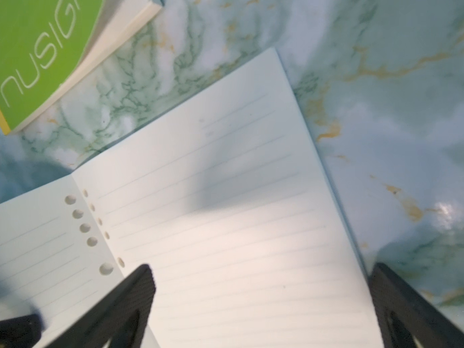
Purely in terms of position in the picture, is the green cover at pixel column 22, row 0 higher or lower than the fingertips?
higher

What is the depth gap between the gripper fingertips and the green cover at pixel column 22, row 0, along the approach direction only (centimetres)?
7.7 centimetres

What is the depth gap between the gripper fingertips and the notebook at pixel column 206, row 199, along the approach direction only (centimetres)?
3.0 centimetres

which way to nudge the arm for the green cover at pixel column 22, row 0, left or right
left

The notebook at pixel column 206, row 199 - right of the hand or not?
no

